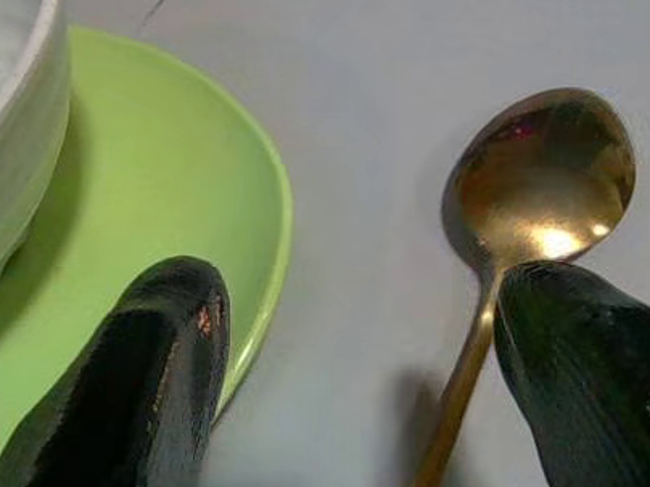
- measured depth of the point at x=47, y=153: 5.4 in
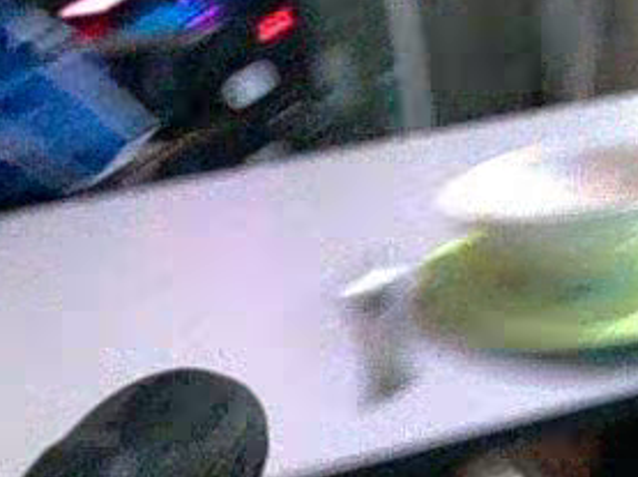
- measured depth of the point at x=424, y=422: 16.9 in
